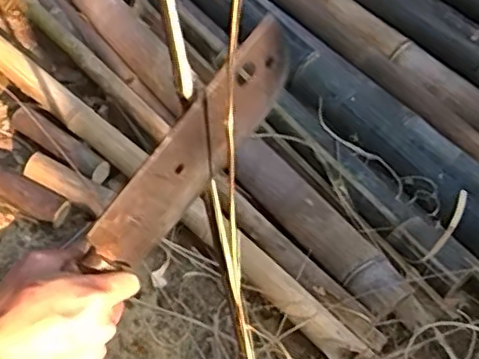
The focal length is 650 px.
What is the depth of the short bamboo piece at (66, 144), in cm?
141.5
